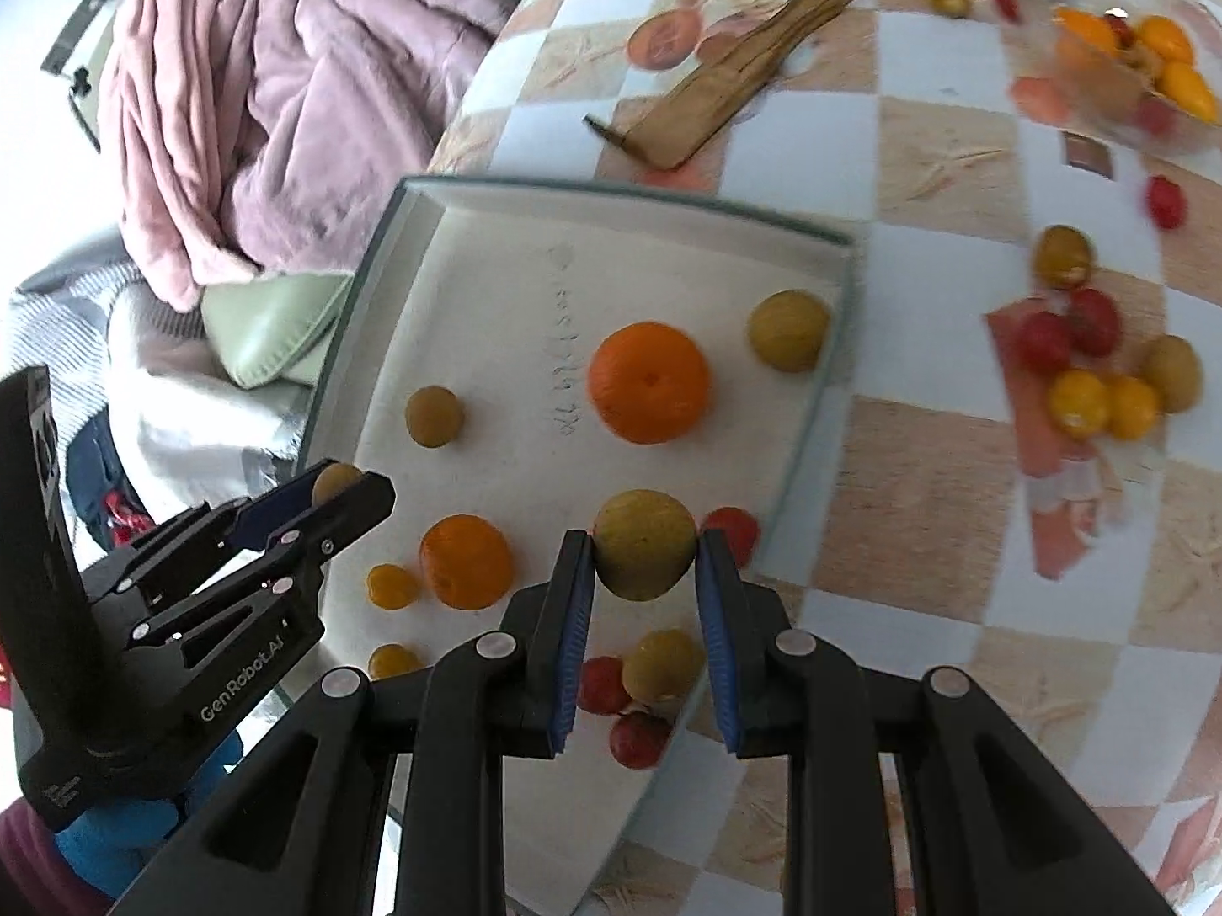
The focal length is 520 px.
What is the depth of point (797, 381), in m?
0.167
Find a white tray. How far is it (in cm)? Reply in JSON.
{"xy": [493, 288], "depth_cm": 22.0}
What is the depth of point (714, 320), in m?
0.181
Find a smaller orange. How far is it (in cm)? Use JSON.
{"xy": [465, 554], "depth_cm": 17.4}
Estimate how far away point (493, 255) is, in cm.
22.3
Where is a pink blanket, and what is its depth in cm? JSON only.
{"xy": [301, 37], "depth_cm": 37.0}
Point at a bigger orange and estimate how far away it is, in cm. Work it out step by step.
Location: (647, 375)
Edge pixels: (622, 328), (677, 437)
Size in the image = sqrt((677 - 622)**2 + (437 - 328)**2) = 122 px
True size ~ 3.8 cm
Distance from the camera = focal length * true size / size in the image = 520 * 3.8 / 122 = 16.2 cm
